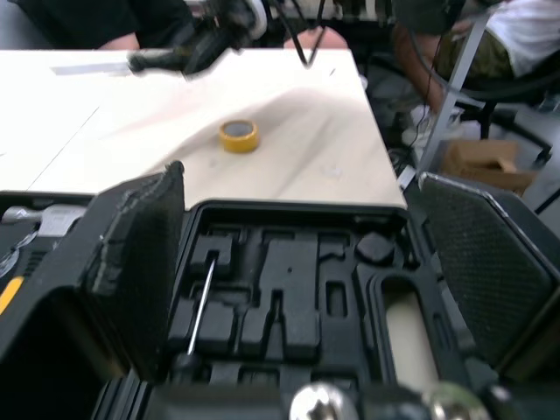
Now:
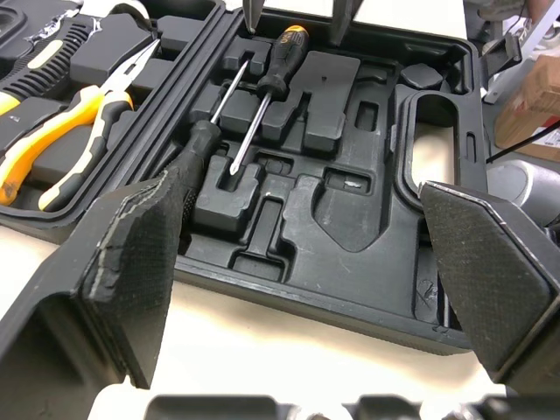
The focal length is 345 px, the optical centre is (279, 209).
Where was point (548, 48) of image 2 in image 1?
[452, 130]
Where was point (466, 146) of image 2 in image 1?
[437, 331]
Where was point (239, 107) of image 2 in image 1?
[215, 325]
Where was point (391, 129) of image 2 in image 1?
[364, 319]
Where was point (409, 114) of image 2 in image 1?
[376, 301]
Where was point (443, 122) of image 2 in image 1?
[404, 289]
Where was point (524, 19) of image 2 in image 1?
[427, 108]
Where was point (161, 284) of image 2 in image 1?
on the gripper
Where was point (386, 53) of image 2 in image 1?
[338, 226]
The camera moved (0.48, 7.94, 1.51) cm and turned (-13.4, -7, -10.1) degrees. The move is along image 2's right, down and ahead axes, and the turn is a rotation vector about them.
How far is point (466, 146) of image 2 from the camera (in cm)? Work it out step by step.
In image 1: (437, 331)
Lens distortion: small
Without the rotation = (437, 331) rotated by (13.4, 7, 10.1) degrees = (462, 279)
Parallax in y = 279 - 146 = 133 px
Pixels from centre = 279 - 209 = 70 px
Depth = (focal length * move down - pixels from centre * move ahead) / parallax = (345 * 7.94 - 70 * 1.51) / 133 = (2739.3 - 105.7) / 133 = 2633.6 / 133 = 19.8 cm
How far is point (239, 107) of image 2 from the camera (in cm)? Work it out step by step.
In image 1: (215, 325)
Lens distortion: small
Without the rotation = (215, 325) rotated by (13.4, 7, 10.1) degrees = (248, 231)
Parallax in y = 231 - 107 = 124 px
Pixels from centre = 231 - 209 = 22 px
Depth = (focal length * move down - pixels from centre * move ahead) / parallax = (345 * 7.94 - 22 * 1.51) / 124 = (2739.3 - 33.22) / 124 = 2706.08 / 124 = 21.8 cm
